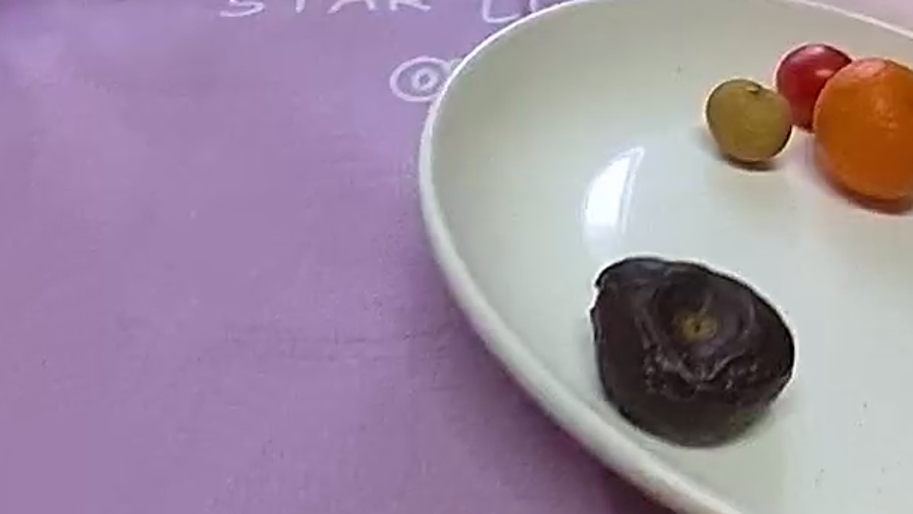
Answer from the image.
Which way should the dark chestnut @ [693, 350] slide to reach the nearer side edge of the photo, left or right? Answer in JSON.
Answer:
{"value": "right"}
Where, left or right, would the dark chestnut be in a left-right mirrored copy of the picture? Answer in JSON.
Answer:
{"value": "left"}
